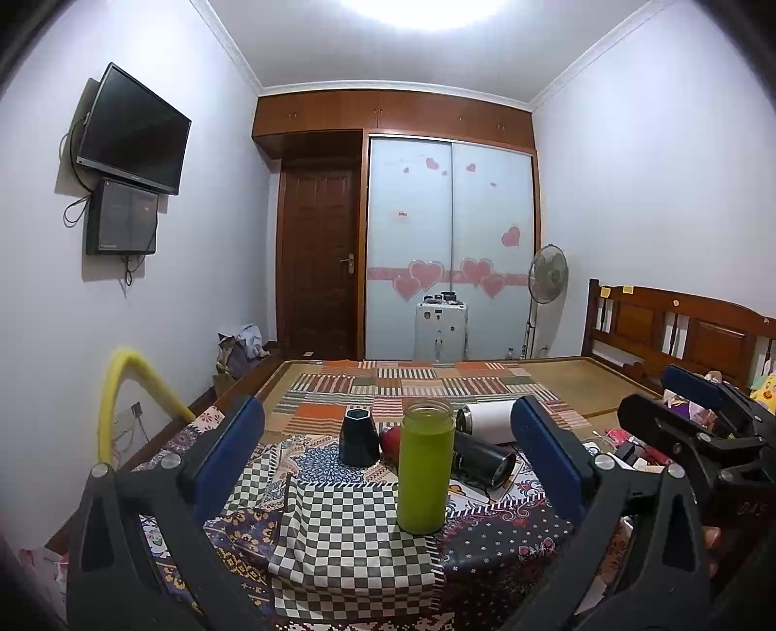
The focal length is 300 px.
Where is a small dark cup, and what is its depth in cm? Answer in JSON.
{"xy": [359, 437], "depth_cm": 45.2}
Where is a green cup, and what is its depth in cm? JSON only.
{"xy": [426, 469], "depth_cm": 28.3}
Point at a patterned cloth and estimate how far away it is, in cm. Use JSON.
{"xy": [340, 534], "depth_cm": 29.2}
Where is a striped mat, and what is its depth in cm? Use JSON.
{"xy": [412, 384], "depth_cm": 129.3}
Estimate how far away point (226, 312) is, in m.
1.97
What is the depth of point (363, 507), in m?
0.35
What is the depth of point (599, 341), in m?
1.52
